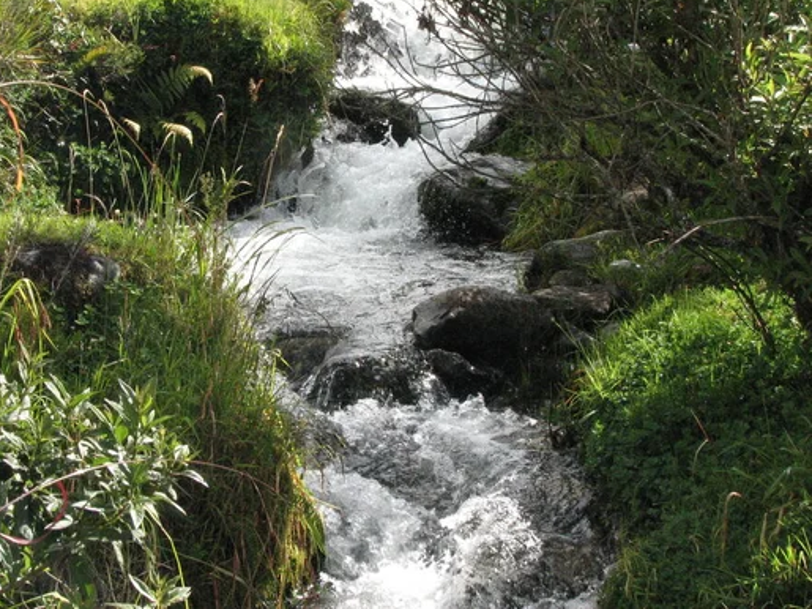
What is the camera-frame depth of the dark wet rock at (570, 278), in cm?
838.3
